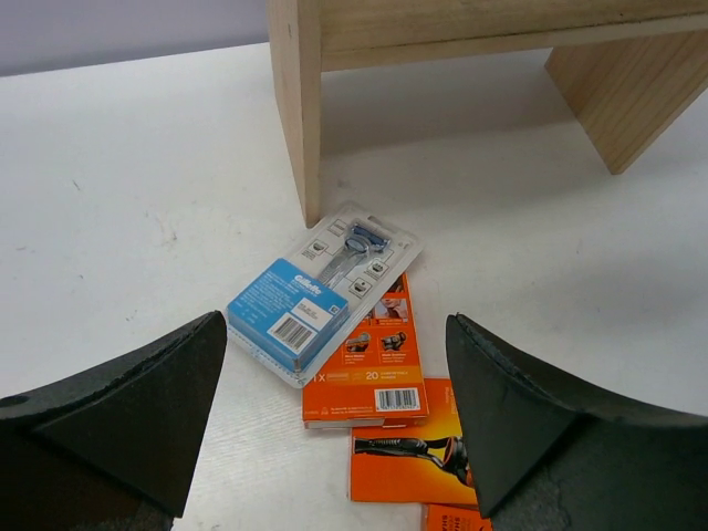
What's the range from the camera to the spot at [429, 403]?
14.7 inches.
Need to know the nearer one: the spot at [238, 493] or the spot at [158, 199].
The spot at [238, 493].
depth from camera for the spot at [356, 424]
13.6 inches.
depth of the spot at [514, 186]
20.2 inches.
